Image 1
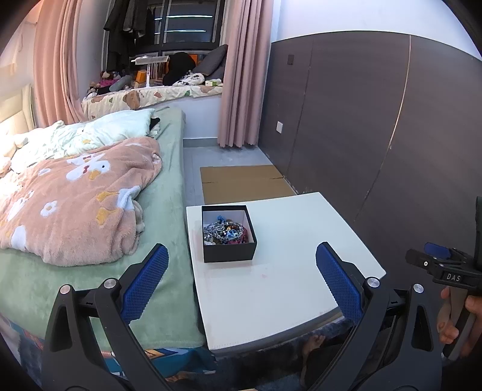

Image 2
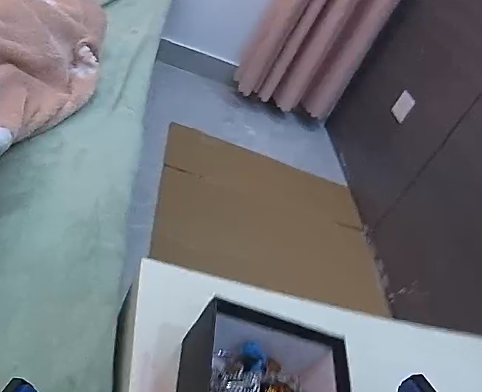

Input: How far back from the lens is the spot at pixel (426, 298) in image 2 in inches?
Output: 43.0 in
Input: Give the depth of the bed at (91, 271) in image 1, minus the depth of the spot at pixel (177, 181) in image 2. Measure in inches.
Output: -37.0 in
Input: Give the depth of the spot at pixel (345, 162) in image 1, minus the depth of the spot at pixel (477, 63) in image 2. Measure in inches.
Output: -10.5 in
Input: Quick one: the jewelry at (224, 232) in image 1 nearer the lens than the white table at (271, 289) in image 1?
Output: no
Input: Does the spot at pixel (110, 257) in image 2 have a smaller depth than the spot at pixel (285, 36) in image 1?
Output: yes
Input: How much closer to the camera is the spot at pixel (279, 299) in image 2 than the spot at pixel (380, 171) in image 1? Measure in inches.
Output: 10.7 in
